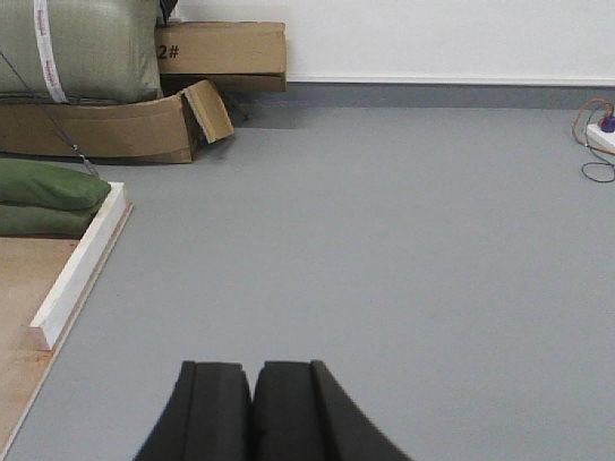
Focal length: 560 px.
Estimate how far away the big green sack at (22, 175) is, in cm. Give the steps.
Physical span ~ 13.1 cm
Edge pixels: (21, 203), (24, 160)
Span in pixels = sqrt((24 - 21)**2 + (203 - 160)**2) = 43 px
Distance from the camera = focal length * physical span / span in pixels = 560 * 13.1 / 43 = 170.6 cm
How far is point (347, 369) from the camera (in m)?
1.28
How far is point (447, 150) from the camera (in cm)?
213.1
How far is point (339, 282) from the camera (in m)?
1.53
